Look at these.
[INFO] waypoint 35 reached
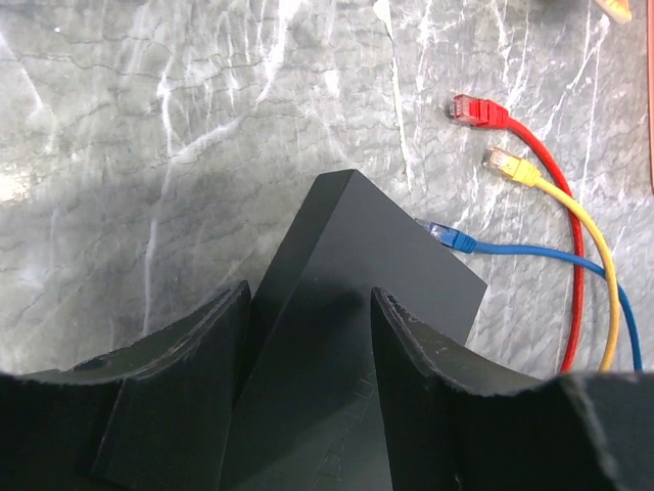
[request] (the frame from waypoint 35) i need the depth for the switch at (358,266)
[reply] Approximately 154 millimetres
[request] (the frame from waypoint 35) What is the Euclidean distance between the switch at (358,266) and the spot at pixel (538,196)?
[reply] Approximately 176 millimetres
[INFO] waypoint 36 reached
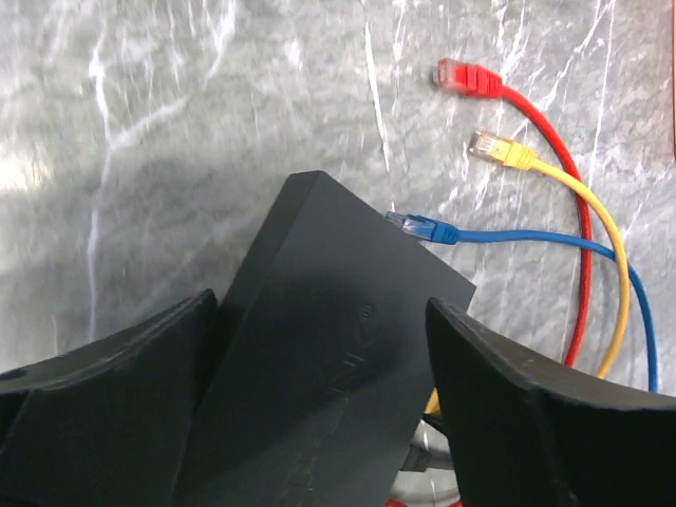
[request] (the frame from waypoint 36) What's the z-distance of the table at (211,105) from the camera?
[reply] Approximately 147 millimetres
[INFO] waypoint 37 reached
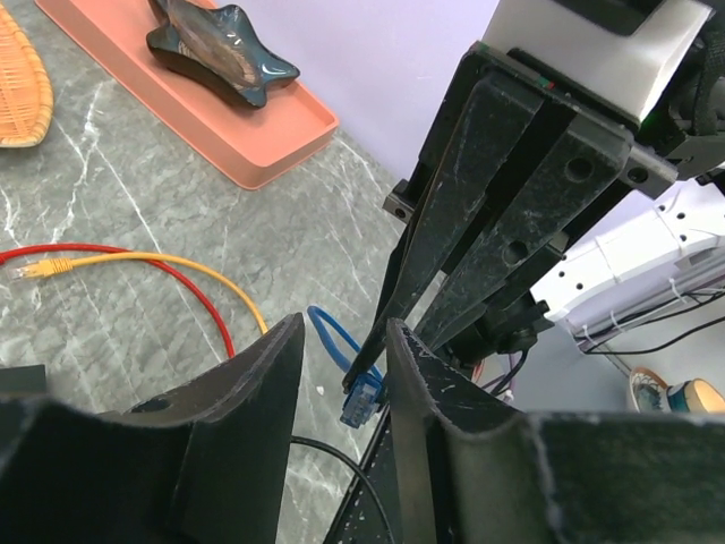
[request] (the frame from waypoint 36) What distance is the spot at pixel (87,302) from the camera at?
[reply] Approximately 133 millimetres
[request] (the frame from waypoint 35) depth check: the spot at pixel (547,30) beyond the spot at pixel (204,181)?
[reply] Yep
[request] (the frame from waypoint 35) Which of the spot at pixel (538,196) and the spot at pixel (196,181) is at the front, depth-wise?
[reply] The spot at pixel (196,181)
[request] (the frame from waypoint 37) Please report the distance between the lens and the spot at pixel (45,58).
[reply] Approximately 476 millimetres
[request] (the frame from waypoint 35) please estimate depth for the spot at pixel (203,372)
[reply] Approximately 94 millimetres
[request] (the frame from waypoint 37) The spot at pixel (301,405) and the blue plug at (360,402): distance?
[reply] Approximately 288 millimetres
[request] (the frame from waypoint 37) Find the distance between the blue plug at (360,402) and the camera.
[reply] Approximately 160 millimetres
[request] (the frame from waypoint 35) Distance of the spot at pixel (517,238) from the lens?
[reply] Approximately 254 millimetres
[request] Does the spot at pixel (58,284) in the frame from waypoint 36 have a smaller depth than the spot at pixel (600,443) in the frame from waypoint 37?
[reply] Nope
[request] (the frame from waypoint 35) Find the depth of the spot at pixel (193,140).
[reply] Approximately 140 millimetres
